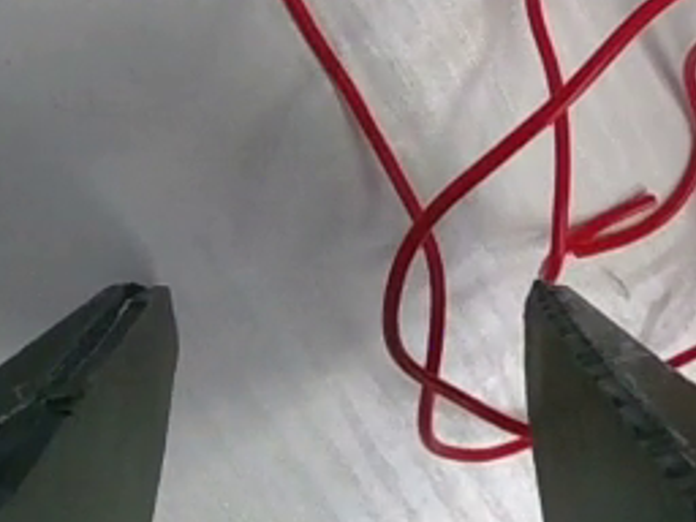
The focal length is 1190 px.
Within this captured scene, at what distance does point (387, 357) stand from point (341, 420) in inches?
0.44

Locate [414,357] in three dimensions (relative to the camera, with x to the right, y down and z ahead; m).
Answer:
(0.009, 0.013, 0.165)

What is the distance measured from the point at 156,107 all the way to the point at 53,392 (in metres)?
0.047

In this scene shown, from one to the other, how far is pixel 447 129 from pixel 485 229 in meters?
0.016

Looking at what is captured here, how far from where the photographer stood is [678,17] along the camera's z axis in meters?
0.154

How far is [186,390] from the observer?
15.7 cm

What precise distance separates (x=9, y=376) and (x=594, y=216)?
0.287ft

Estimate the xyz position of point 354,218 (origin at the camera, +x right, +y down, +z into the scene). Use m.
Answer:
(0.001, -0.006, 0.153)

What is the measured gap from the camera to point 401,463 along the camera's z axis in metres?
0.172

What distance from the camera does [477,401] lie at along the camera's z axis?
17.1 centimetres

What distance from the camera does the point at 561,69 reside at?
15.2cm

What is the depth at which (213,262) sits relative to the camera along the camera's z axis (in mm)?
151

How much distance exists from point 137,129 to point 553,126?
0.181 feet

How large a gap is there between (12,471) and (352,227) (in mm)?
74

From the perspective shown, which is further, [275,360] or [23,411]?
[275,360]

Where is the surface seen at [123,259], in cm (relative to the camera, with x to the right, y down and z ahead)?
(-2.8, 0.0, 14.7)

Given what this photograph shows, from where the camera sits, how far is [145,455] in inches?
5.51

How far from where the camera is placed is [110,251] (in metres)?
0.146

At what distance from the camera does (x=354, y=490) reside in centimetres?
17.1
